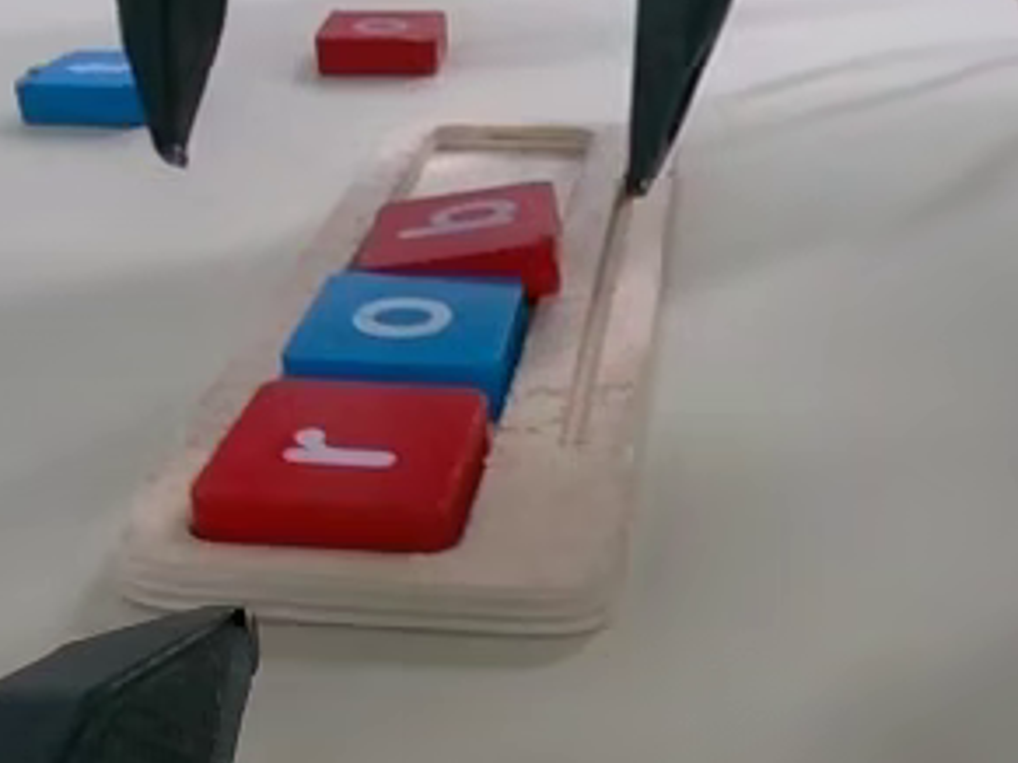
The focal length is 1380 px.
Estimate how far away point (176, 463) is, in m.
0.16
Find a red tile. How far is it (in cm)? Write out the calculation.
Location: (383, 47)
Endpoints: (316, 43), (446, 43)
Size in the image = 446 − 316 = 130 px
Physical size ≈ 3.0 cm
Depth = focal length × physical size / size in the image = 1380 × 3.0 / 130 = 31.8 cm
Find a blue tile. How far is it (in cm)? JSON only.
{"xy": [85, 89], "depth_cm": 28.8}
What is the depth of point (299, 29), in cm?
35.7
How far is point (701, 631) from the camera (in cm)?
15.2
